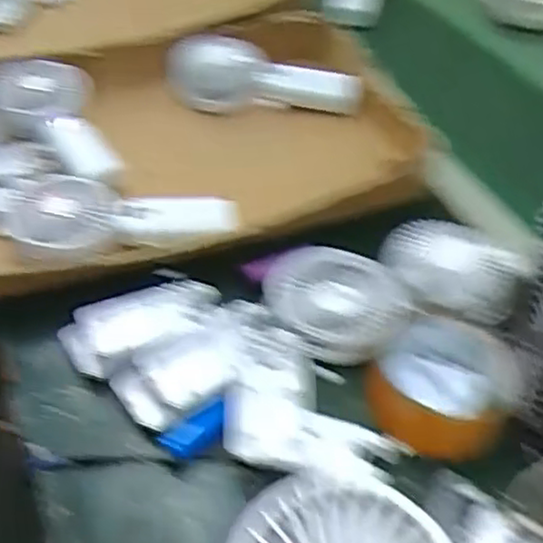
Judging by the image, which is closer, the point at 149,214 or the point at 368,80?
the point at 149,214

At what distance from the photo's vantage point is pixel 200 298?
0.523 metres

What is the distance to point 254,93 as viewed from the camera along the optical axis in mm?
728

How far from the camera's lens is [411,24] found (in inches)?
35.70

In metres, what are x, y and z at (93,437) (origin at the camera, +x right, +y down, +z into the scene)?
(-0.121, 0.113, 0.466)

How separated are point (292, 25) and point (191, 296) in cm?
36.1

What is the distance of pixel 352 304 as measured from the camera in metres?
0.524

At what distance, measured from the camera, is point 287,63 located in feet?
2.483

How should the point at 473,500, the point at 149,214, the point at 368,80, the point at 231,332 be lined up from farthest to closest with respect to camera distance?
the point at 368,80
the point at 149,214
the point at 231,332
the point at 473,500

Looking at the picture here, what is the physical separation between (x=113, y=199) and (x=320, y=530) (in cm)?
38.2

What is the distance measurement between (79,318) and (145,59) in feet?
1.153

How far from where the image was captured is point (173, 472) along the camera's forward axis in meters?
0.448

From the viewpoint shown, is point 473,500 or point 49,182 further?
point 49,182

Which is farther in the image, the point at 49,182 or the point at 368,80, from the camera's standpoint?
the point at 368,80

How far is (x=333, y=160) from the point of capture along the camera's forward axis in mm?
741

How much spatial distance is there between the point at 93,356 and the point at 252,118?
13.77 inches

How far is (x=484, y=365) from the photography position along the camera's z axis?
495mm

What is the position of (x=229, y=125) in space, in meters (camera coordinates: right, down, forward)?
(-0.045, -0.152, 0.742)

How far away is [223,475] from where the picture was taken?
0.448m

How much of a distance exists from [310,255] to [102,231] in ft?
0.550

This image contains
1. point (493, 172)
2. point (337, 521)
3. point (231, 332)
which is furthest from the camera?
point (493, 172)

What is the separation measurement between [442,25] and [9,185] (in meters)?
0.575

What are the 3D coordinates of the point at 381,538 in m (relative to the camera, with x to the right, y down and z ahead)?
(0.040, 0.098, 0.257)
